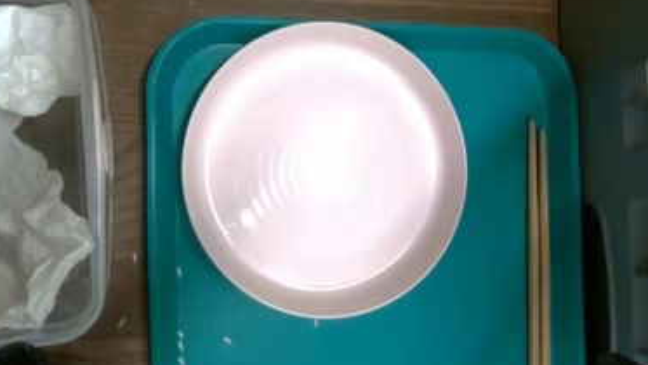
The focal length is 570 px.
Euclidean pixel 558,313–pixel 577,84 (inches) = 6.7
larger camera distance pixel 370,183 or pixel 14,124 = pixel 370,183
range pixel 14,124 to pixel 370,183 (inches) = 8.6
pixel 558,313 depth estimate (inches) = 16.5
more distant: pixel 131,4 or pixel 577,84 = pixel 577,84
d(pixel 447,305, pixel 393,113) (inches) = 5.5
camera depth of pixel 447,305 (inches) = 15.8
